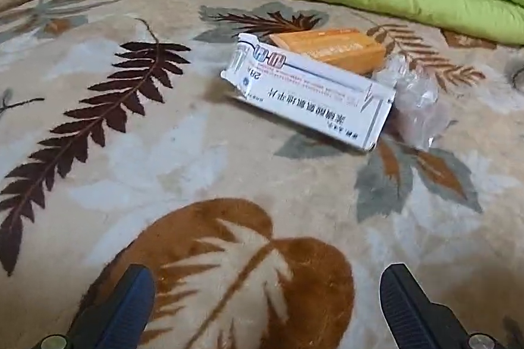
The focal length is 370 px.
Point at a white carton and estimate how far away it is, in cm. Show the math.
Position in the image: (314, 94)
Endpoints: (231, 61), (384, 122)
Size in pixels = sqrt((384 - 231)^2 + (122 - 61)^2) = 165 px
True size: about 11.7 cm
Distance from the camera = focal length * true size / size in pixels = 370 * 11.7 / 165 = 26.2 cm
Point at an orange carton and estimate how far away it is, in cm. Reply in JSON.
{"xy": [344, 49], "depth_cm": 30.4}
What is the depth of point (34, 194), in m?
0.173
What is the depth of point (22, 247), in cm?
15.0
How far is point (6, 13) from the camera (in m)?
0.316
